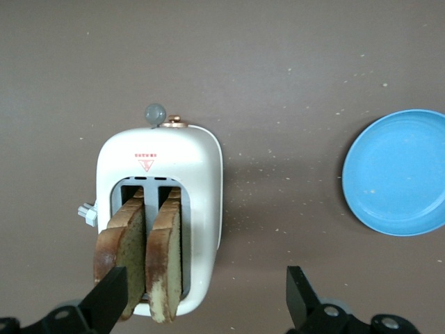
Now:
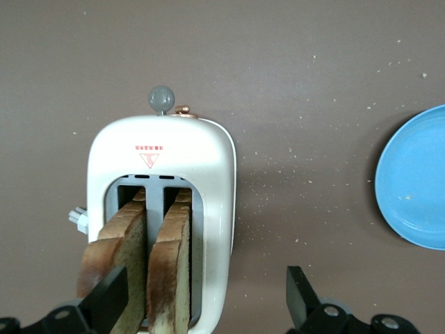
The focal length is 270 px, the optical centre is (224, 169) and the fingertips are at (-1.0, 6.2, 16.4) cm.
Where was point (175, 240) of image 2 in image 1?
[167, 228]
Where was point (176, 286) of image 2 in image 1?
[168, 262]
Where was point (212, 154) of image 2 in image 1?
[197, 159]
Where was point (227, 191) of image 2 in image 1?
[211, 189]
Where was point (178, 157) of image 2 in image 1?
[169, 162]
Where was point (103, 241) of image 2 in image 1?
[111, 229]
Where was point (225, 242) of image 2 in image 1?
[210, 230]
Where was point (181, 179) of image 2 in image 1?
[172, 180]
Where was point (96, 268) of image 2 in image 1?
[107, 249]
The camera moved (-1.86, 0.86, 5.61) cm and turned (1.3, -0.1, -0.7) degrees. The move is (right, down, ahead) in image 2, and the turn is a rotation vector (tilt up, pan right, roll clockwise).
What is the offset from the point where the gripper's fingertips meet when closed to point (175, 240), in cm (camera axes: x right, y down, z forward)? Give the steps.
Same point in image 1: (167, 228)
Lens distortion: small
Without the rotation = (167, 228) rotated by (-1.3, 0.1, 0.7) degrees = (166, 234)
Parallax in x = 166 − 175 = -9 px, too small to triangulate
Estimated depth ≈ 19.4 cm
Right of the camera = (x − centre x) × depth ÷ focal length = (175 − 224) × 19.4 ÷ 270 = -3.5 cm
Down from the camera = (y − centre y) × depth ÷ focal length = (240 − 169) × 19.4 ÷ 270 = 5.1 cm
Offset = (right, down, depth) − fingertips = (-3.5, 5.1, 19.4) − (-1.0, 6.2, 16.4) = (-2.5, -1.1, 3.0) cm
Between the fingers? no
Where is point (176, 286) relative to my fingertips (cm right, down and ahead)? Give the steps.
Same point in image 1: (168, 262)
Lens distortion: small
Without the rotation = (168, 262) rotated by (-1.3, 0.1, 0.7) degrees = (167, 268)
Parallax in y = 268 − 286 = -18 px
Pixels from centre = 268 − 169 = 99 px
Depth = (focal length × move down − pixels from centre × move ahead) ÷ parallax = (270 × 0.86 − 99 × 5.61) ÷ (-18) = (232.2 − 555.39) ÷ (-18) = -323.19 ÷ (-18) = 18.0 cm
Right of the camera = (x − centre x) × depth ÷ focal length = (176 − 224) × 18.0 ÷ 270 = -3.2 cm
Down from the camera = (y − centre y) × depth ÷ focal length = (286 − 169) × 18.0 ÷ 270 = 7.8 cm
Offset = (right, down, depth) − fingertips = (-3.2, 7.8, 18.0) − (-1.0, 6.2, 16.4) = (-2.2, 1.6, 1.6) cm
Between the fingers? maybe
